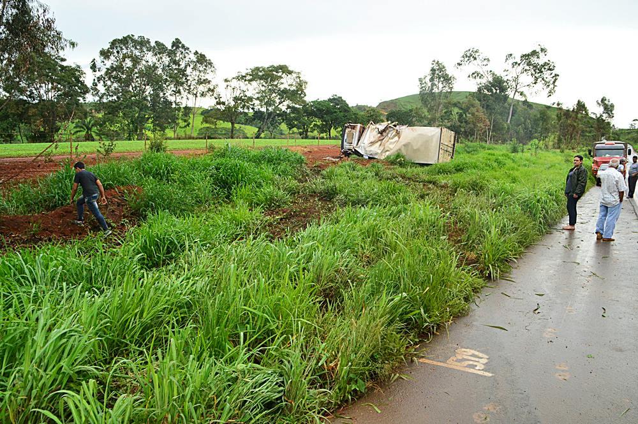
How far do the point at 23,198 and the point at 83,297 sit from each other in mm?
5904

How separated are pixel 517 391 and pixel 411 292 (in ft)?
4.93

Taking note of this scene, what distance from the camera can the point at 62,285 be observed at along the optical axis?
4.14 m

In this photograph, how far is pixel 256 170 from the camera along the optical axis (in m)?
11.5

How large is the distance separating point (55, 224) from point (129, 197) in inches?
63.0

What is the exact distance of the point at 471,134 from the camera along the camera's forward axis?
53531 millimetres

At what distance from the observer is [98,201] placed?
26.9ft

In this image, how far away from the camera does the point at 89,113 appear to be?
41.8m

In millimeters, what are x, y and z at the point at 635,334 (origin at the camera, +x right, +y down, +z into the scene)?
(3256, 1261, 4383)

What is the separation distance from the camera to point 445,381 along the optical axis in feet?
11.8

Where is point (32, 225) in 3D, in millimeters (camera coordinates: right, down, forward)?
(-4741, 222, 7051)

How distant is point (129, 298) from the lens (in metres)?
3.50

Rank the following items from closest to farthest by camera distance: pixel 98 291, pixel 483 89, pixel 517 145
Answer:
pixel 98 291 < pixel 517 145 < pixel 483 89

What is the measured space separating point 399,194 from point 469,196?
1.91 meters

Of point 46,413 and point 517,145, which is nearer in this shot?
point 46,413

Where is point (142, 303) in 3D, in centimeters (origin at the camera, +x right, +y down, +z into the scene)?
(-147, 76, 354)

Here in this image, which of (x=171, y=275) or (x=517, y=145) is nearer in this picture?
(x=171, y=275)

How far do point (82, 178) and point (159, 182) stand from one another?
2519mm

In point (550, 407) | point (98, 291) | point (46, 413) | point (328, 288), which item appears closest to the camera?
point (46, 413)

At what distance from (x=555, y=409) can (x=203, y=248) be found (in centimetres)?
402

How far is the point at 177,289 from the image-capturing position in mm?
3896

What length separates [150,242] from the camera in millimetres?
5531

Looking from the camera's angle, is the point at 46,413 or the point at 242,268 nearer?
the point at 46,413
